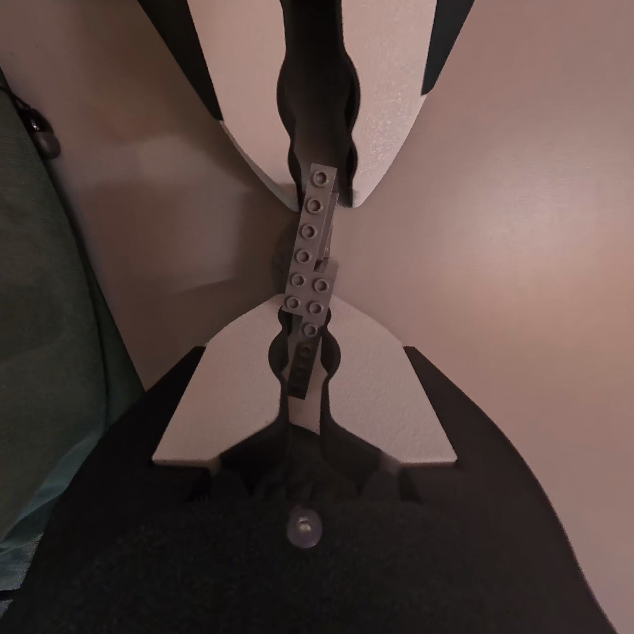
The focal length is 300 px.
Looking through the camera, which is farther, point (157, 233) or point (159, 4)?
point (157, 233)

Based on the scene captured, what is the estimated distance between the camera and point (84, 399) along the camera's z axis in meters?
0.159

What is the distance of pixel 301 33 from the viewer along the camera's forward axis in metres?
0.137

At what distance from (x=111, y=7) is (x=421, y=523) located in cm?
23.0

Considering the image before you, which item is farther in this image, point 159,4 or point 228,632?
point 159,4

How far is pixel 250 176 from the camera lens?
0.156 m

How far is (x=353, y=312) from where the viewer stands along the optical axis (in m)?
0.113

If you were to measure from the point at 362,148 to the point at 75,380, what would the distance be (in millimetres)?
182

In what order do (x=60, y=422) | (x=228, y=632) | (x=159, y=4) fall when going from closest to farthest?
(x=228, y=632) → (x=159, y=4) → (x=60, y=422)

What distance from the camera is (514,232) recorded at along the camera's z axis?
0.518 ft

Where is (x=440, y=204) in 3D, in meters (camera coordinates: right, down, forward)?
(0.063, -0.058, 0.156)

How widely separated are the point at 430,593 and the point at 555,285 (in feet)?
0.568

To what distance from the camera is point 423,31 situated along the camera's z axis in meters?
0.089

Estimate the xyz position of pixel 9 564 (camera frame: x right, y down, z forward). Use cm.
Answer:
(-147.2, 118.2, 137.0)

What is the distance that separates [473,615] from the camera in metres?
0.042

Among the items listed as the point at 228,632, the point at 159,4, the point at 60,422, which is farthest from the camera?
the point at 60,422

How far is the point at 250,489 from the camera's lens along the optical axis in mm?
193

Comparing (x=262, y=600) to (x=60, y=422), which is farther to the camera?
(x=60, y=422)

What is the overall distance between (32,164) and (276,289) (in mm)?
131

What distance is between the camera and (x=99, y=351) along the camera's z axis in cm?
16.7

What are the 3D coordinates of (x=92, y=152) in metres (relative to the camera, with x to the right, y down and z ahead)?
(-0.122, -0.089, 0.156)

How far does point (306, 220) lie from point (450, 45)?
66mm

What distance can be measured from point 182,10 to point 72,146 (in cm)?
12.0
